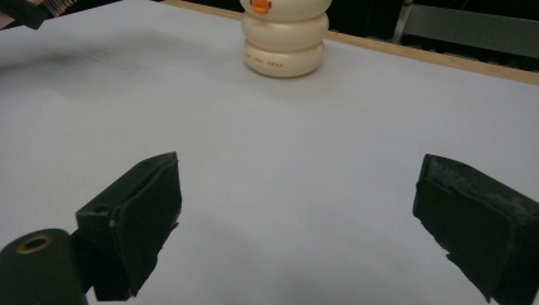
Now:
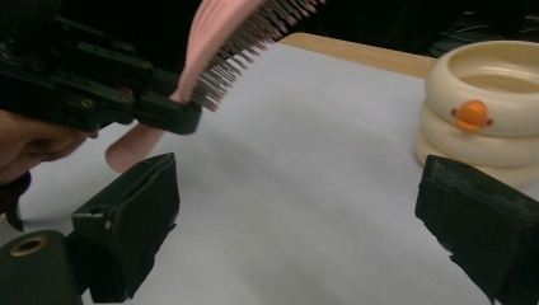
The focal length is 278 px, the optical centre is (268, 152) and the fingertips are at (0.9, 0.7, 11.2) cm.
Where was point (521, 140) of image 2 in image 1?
[305, 23]
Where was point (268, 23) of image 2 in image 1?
out of view
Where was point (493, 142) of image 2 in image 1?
[284, 27]
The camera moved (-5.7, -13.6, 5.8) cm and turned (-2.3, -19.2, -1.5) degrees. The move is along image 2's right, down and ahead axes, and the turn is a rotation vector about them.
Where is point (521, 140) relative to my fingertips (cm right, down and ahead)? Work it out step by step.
In image 1: (305, 23)
Lens distortion: small
Without the rotation = (305, 23) rotated by (2.3, 19.2, 1.5) degrees = (415, -4)
Parallax in y = -4 - 140 = -144 px
Pixels from centre = -4 - 152 = -156 px
Depth = (focal length * move down - pixels from centre * move ahead) / parallax = (278 * (-13.6) - (-156) * 5.8) / (-144) = (-3780.8 - (-904.8)) / (-144) = -2876 / (-144) = 20.0 cm
Right of the camera: about 18.4 cm
Down from the camera: about -0.9 cm
Offset = (right, down, depth) - fingertips = (18.4, -0.9, 20.0) - (0.9, 0.7, 11.2) = (17.5, -1.6, 8.8) cm
Is that point where the fingertips would close? no
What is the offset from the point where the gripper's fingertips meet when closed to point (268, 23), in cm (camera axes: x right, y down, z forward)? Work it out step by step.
In image 1: out of view, so can't triangulate
Depth by eye: about 15.1 cm
Right of the camera = (x - centre x) * depth / focal length = (268 - 268) * 15.1 / 278 = 0.0 cm
Down from the camera = (y - centre y) * depth / focal length = (23 - 152) * 15.1 / 278 = -7.0 cm
Offset = (right, down, depth) - fingertips = (0.0, -7.0, 15.1) - (0.9, 0.7, 11.2) = (-0.9, -7.7, 3.9) cm
Is that point where the fingertips would close? no
